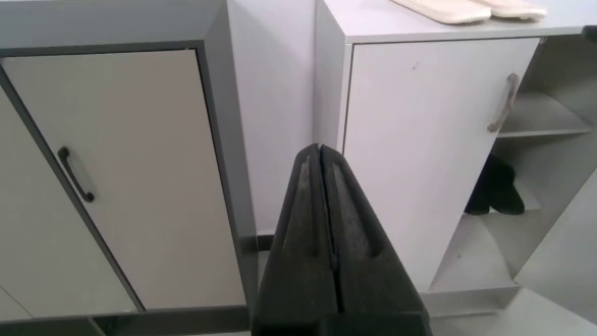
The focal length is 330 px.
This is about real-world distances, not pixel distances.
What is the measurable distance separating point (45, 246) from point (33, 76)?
368 mm

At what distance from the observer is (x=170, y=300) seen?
2.539ft

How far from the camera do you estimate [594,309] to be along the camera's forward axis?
743 mm

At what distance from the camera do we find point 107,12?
0.528 meters

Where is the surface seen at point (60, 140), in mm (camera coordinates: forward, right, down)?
(471, -342, -40)

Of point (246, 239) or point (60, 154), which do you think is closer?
point (60, 154)

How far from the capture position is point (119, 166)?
50.9 cm

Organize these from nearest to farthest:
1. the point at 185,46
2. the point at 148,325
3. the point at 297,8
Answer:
the point at 185,46 → the point at 297,8 → the point at 148,325

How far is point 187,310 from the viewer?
0.806m

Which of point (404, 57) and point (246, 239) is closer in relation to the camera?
point (404, 57)

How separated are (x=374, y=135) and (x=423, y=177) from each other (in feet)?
0.449

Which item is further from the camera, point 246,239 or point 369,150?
point 246,239

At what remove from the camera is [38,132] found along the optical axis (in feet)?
1.519

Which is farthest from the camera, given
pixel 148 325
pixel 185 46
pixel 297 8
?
pixel 148 325

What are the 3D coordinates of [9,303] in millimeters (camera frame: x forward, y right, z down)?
(735, -652, 307)

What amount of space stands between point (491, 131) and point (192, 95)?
17.49 inches

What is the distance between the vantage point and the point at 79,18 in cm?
50.4

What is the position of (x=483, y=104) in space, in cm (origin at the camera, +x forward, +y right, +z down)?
(47.7, 26.2, -9.0)

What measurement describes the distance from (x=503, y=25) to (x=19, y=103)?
25.60 inches

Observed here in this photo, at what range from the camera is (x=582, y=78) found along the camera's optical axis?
655mm

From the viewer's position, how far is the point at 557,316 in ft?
3.022

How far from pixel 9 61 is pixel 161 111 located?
18.2 centimetres

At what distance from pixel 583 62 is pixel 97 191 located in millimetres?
921
